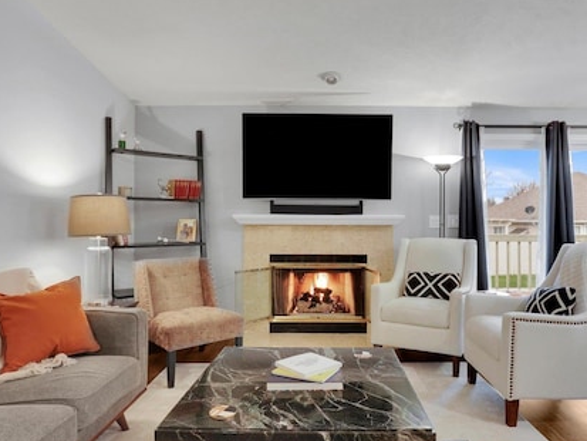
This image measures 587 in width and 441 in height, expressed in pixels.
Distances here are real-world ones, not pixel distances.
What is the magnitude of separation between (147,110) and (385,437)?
400 cm

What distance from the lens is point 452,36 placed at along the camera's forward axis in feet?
9.97

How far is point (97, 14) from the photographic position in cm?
292

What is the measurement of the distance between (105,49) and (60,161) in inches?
34.2

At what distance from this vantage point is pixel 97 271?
3.85 metres

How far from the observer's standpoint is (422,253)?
158 inches

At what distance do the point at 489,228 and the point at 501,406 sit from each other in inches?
91.5

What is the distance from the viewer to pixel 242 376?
2.14 metres

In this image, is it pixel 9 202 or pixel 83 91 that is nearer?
pixel 9 202

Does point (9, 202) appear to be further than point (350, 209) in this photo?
No

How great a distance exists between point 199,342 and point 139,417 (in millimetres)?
689

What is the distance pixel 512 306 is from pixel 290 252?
215 centimetres

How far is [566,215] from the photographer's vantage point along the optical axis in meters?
4.29

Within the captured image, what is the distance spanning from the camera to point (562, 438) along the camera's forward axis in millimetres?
2316

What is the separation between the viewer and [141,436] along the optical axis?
8.02 ft

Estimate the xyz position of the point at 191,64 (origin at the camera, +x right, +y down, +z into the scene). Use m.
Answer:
(-0.78, -1.20, 3.64)

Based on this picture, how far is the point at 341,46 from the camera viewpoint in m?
3.26

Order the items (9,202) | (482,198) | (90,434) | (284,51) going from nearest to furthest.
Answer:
1. (90,434)
2. (9,202)
3. (284,51)
4. (482,198)

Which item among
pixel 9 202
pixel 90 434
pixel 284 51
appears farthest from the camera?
pixel 284 51

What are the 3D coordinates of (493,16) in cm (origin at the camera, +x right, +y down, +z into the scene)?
(123, -125, 276)

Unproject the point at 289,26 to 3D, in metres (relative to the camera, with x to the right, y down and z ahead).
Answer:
(-0.02, -1.25, 2.99)

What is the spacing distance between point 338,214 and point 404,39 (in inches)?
73.1

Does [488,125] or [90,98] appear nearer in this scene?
[90,98]
